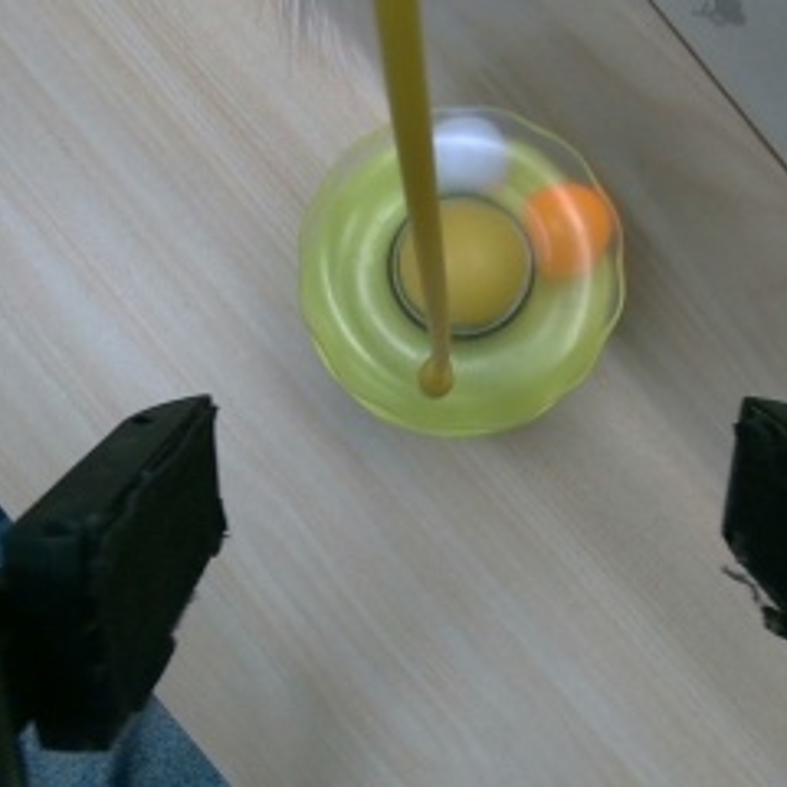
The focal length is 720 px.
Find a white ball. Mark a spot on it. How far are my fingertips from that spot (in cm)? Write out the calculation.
Where the fingertips would meet: at (468, 434), depth: about 11.2 cm
White ball: at (467, 139), depth: about 17.5 cm
Forward = object depth - fingertip depth = 17.5 - 11.2 = 6.3 cm
Right of the fingertips: about 0.5 cm
Down from the fingertips: about -6.9 cm
Straight-line distance = sqrt(forward^2 + right^2 + down^2) = sqrt(6.3^2 + 0.5^2 + (-6.9)^2) = 9.4 cm
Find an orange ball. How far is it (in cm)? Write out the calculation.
Pixel: (568, 214)
Edges: (570, 185), (570, 273)
Apparent span = 273 - 185 = 88 px
Real span: about 2.2 cm
Depth = focal length * real span / apparent span = 720 * 2.2 / 88 = 18.0 cm
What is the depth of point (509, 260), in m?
0.18
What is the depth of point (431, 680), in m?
0.24
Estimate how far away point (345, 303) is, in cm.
17.8
